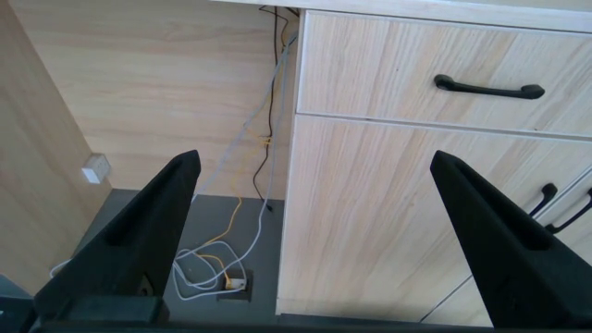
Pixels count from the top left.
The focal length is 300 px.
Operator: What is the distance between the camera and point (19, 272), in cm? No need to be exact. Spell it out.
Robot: Ninety-one centimetres
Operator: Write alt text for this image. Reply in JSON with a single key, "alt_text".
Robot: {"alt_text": "Two black gripper fingers in front of a light wood-grain cabinet with black handles, with loose cables hanging down beside it to a dark grey floor."}
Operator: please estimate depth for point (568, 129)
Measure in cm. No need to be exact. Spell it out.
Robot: Thirty-nine centimetres
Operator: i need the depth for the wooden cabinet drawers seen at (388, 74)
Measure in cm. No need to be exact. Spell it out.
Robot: Thirty-four centimetres
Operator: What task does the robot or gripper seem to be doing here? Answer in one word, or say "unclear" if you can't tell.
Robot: Unclear
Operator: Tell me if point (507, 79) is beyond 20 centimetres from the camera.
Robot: Yes
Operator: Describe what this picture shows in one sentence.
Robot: An open black gripper faces a pale wooden cabinet with black handles, next to an open space under a surface where white, yellow and black cables trail down to the floor.
